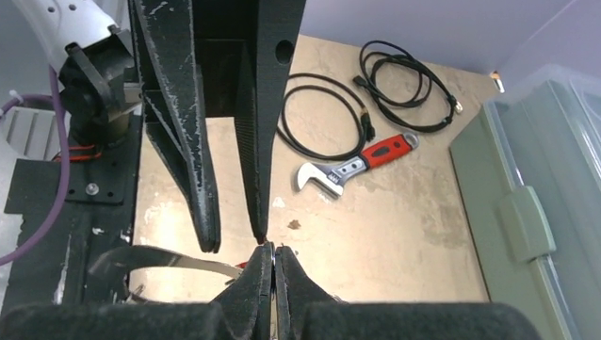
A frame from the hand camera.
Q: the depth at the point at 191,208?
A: approximately 17.9 centimeters
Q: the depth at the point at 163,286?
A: approximately 44.3 centimeters
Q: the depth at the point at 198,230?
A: approximately 16.7 centimeters
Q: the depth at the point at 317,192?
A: approximately 58.4 centimeters
